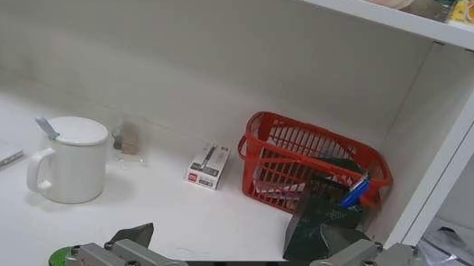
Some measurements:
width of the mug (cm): 10
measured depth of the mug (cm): 46
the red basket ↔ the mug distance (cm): 35
